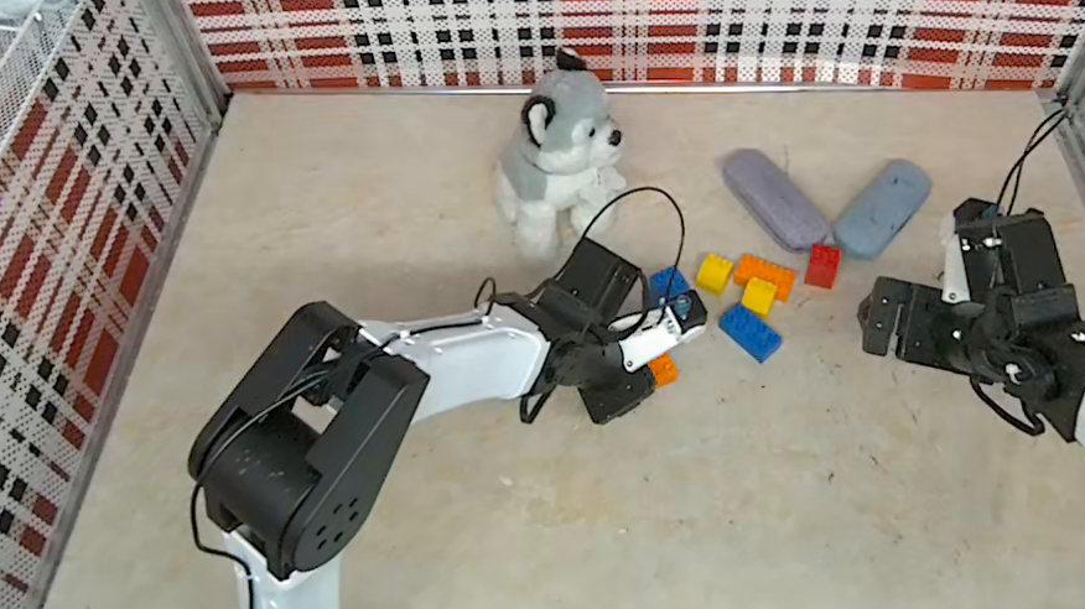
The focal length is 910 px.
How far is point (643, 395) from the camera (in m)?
0.850
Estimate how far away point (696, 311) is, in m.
0.858
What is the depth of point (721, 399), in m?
0.955
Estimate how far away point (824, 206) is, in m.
1.108
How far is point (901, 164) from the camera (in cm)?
114.5
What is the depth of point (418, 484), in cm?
90.0
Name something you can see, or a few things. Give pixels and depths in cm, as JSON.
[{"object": "blue grey oval case", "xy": [897, 190], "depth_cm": 109.0}]
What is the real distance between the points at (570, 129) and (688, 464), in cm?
36.0
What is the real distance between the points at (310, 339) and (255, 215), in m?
0.641
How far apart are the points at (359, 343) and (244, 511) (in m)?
0.110
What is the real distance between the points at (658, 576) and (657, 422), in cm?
15.2
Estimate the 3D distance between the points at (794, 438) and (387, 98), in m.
0.712
